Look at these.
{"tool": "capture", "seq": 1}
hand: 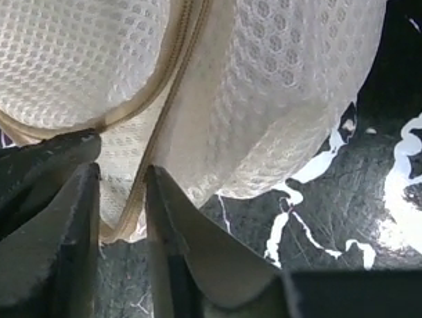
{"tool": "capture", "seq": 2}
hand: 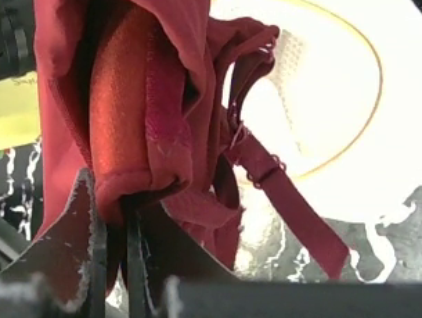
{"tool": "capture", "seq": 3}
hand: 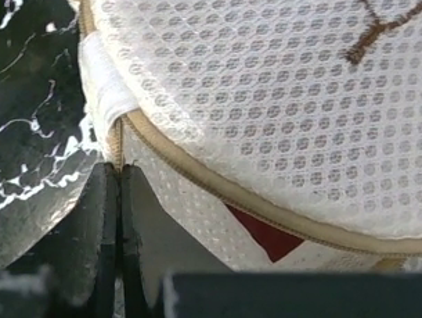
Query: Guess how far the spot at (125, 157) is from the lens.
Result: around 5.4 inches
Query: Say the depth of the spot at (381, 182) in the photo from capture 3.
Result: around 5.5 inches
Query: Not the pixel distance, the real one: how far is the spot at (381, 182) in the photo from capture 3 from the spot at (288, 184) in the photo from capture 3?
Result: around 0.9 inches
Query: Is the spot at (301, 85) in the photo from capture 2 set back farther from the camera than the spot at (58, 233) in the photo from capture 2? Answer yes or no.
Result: yes
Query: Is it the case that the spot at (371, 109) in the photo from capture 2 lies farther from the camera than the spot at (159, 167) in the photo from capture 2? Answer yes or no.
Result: yes
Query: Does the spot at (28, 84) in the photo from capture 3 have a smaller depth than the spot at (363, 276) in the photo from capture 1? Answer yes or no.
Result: no
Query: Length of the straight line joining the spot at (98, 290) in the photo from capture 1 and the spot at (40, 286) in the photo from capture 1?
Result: around 7.9 inches
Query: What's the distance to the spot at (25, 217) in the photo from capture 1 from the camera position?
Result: around 5.1 inches
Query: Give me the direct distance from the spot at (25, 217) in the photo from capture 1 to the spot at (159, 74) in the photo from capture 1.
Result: around 2.1 inches
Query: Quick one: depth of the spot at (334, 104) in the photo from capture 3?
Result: around 5.5 inches
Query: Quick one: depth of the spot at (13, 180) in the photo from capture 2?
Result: around 22.5 inches
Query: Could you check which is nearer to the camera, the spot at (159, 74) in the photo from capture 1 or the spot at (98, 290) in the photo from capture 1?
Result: the spot at (159, 74) in the photo from capture 1
